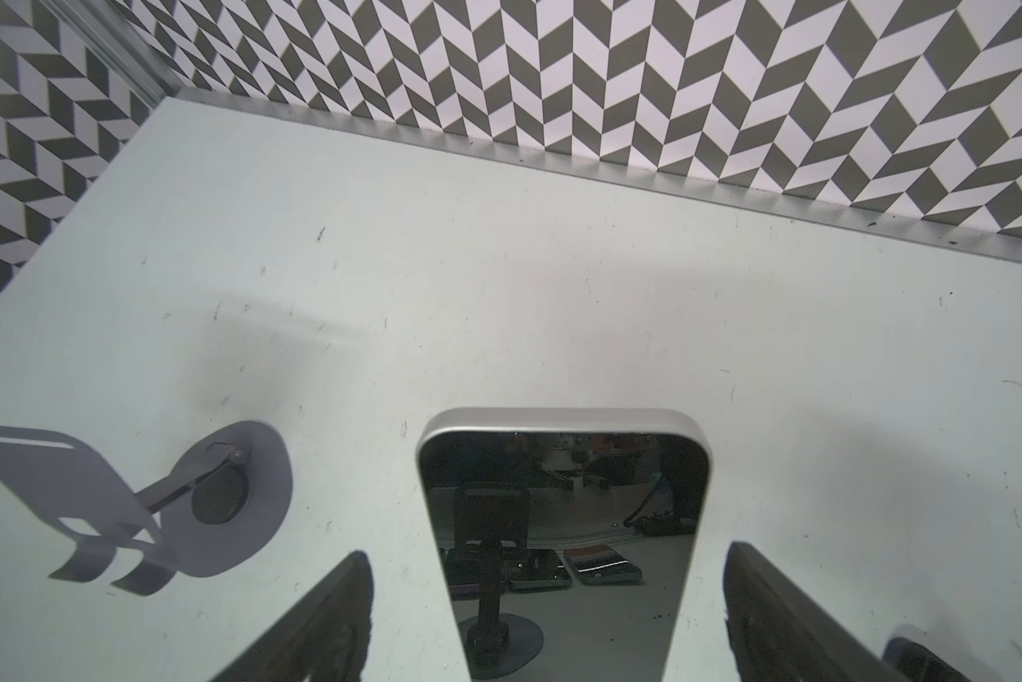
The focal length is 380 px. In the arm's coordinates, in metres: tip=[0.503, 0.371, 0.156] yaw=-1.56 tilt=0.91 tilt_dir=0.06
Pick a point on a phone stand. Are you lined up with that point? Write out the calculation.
Phone stand: at (219, 502)
Going straight down, the gripper lands at: (536, 558)
Gap right in the picture ~ -0.194 m
Gap up in the picture ~ 0.027 m
Picture right, in the arm's axes = (cos(yaw), sin(yaw)) = (cos(-1.56), sin(-1.56)) = (0.011, -1.000)
Picture up, in the arm's axes = (-sin(yaw), cos(yaw)) = (1.000, 0.011)
Move = gap right * picture right + gap up * picture up = -0.194 * (0.011, -1.000) + 0.027 * (1.000, 0.011) = (0.025, 0.194) m
Target = tip + move = (0.503, 0.371) + (0.025, 0.194) = (0.528, 0.565) m
Distance to move = sqrt(0.025**2 + 0.194**2) = 0.196 m
Lined up (within 0.02 m)? 0.196 >= 0.02, so no
